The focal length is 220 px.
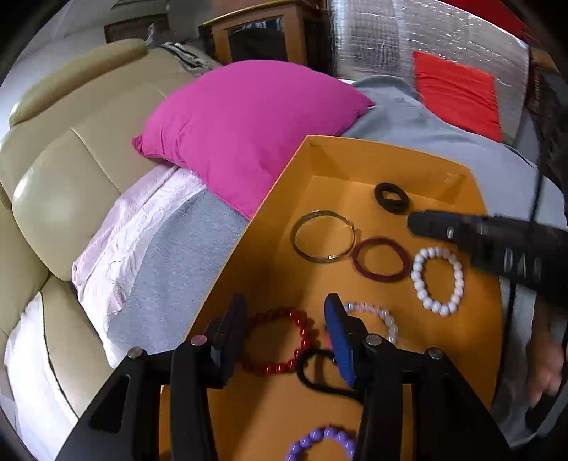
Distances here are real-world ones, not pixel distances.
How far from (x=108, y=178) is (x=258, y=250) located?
377mm

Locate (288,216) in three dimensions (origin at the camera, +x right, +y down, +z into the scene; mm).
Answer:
(4, -28, 222)

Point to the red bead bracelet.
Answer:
[284,342]

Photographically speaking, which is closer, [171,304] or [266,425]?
[266,425]

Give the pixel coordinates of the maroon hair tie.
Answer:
(382,259)

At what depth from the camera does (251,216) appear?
0.715 feet

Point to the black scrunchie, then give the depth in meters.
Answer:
(391, 197), 0.227 meters

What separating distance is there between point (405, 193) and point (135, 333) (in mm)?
344

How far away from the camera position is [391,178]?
230 millimetres

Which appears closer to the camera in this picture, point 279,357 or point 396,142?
point 279,357

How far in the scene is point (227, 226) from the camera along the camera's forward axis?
0.241 meters

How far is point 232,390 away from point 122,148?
1.558 feet

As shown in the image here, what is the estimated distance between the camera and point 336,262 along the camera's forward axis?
0.193 m

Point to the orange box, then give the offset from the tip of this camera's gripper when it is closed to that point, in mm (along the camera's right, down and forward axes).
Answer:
(269, 248), offset (-12, -31, 66)

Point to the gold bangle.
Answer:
[322, 235]

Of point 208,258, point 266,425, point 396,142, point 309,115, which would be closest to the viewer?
point 266,425

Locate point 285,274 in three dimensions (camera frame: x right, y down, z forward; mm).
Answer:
(1, 27, 196)

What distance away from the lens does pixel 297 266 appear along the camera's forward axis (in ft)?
0.649

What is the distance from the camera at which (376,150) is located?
210 mm

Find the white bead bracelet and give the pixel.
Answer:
[438, 279]

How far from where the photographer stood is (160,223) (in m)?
0.268

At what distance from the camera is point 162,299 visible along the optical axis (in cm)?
20.7

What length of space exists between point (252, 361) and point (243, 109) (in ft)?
0.949
